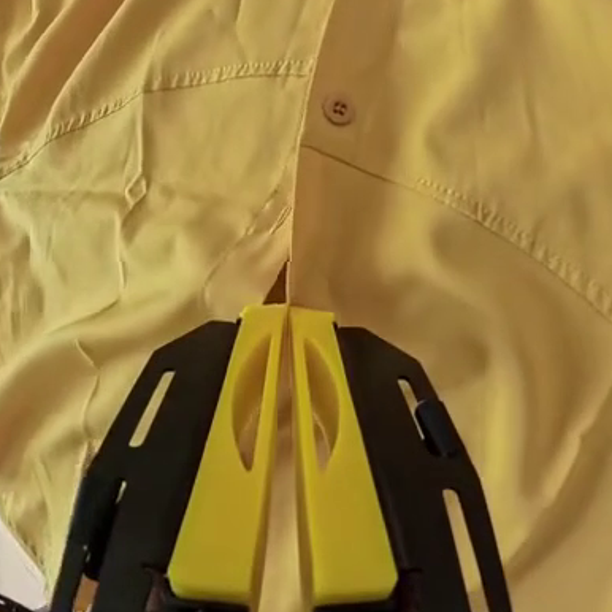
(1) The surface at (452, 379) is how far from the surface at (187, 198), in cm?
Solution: about 16.8 cm
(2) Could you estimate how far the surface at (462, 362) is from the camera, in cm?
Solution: about 18.3 cm
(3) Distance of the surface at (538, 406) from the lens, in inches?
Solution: about 6.7 in
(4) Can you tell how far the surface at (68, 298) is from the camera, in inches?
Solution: about 11.5 in
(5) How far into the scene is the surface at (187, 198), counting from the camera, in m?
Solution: about 0.239 m
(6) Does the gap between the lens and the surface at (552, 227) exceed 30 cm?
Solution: no
